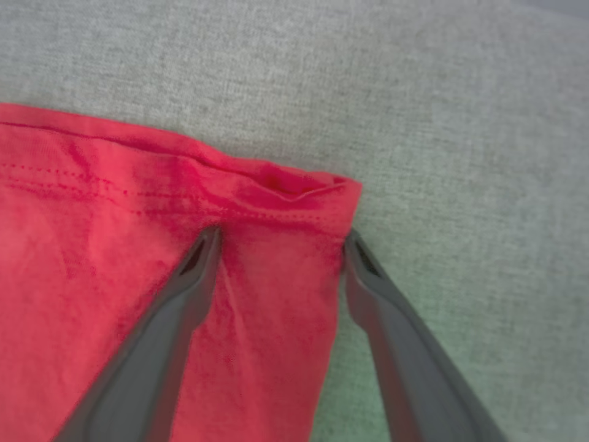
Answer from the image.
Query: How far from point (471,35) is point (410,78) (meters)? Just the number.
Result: 0.030
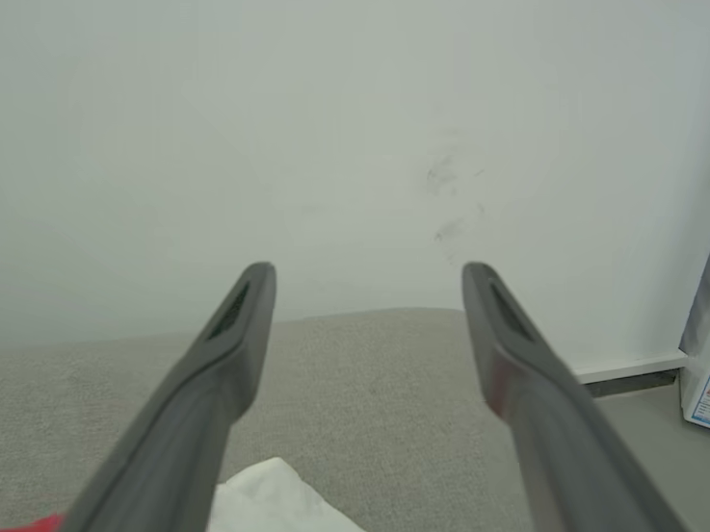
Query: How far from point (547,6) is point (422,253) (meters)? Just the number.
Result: 0.365
